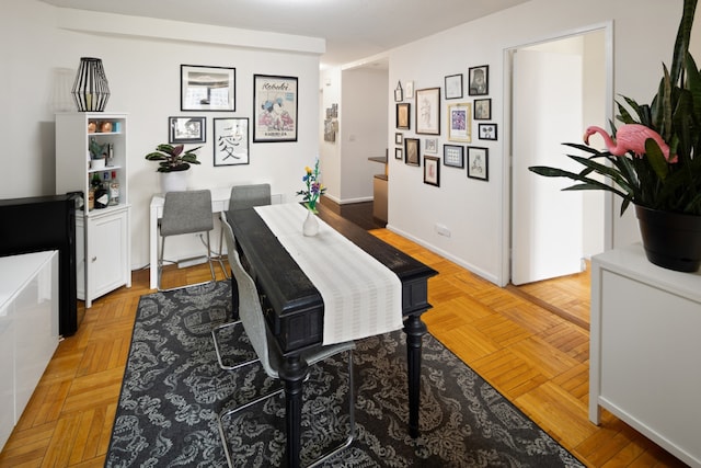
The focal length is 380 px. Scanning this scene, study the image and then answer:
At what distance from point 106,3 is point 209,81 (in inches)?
41.3

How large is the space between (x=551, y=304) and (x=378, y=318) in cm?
233

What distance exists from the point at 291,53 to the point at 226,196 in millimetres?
1895

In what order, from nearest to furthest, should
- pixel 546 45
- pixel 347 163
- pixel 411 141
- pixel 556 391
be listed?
1. pixel 556 391
2. pixel 546 45
3. pixel 411 141
4. pixel 347 163

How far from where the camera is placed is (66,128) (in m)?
3.01

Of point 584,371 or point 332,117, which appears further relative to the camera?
point 332,117

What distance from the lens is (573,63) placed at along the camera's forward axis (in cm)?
351

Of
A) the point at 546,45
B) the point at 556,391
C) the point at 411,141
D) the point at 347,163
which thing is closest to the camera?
the point at 556,391

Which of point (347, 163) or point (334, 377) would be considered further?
point (347, 163)

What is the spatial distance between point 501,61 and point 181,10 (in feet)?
9.56

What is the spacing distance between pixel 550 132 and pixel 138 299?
403 cm

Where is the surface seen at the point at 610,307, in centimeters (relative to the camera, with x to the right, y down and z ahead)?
(122, 34, 176)

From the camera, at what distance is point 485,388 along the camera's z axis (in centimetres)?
215

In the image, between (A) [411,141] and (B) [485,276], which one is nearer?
(B) [485,276]

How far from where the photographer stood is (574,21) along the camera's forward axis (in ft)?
8.95

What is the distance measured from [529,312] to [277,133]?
3290mm

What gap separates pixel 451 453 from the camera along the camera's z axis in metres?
1.71

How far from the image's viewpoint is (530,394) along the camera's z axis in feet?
6.95

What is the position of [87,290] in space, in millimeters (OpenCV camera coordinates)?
(-2133, 461, 3041)

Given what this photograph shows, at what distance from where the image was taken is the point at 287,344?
4.65 feet

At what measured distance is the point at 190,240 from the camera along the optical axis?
4203 mm

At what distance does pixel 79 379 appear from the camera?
2.22 meters

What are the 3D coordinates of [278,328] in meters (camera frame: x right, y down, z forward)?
(-0.28, 0.37, 1.48)
